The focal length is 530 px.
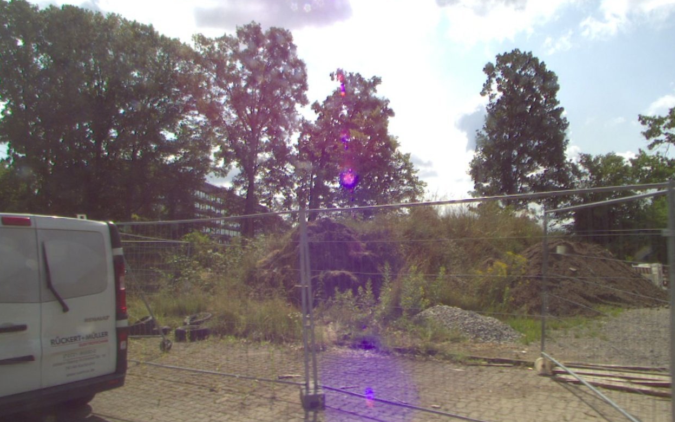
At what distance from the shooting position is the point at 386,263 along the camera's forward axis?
35.8 feet

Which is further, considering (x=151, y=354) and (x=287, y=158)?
(x=287, y=158)

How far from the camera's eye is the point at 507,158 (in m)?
55.6

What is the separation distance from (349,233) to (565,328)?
5.68m

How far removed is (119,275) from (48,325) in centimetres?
84

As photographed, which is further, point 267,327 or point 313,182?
point 313,182

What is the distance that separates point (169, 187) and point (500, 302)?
49.6 m

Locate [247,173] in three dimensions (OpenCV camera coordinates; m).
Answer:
(-9.51, -3.81, 56.82)

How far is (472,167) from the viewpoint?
5485 cm

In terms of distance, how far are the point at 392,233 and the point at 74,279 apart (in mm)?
10129

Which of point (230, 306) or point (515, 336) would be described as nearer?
point (515, 336)

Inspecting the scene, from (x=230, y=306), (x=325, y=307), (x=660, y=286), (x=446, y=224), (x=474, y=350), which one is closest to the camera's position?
(x=474, y=350)

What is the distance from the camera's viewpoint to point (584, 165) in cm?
5044

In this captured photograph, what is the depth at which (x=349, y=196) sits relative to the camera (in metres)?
54.3

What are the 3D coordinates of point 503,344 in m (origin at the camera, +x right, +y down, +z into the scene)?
(2.82, 2.16, 8.78)

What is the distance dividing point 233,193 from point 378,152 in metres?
17.8

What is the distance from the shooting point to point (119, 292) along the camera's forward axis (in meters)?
5.38

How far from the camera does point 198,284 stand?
13466 millimetres

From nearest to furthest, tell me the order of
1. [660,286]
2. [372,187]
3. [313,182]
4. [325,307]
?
[325,307] → [660,286] → [372,187] → [313,182]

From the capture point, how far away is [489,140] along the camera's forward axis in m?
54.6

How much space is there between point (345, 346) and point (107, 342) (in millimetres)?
4234

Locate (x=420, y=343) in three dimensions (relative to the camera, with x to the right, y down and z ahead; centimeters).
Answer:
(143, 218, 894)

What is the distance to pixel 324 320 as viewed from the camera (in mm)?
10315
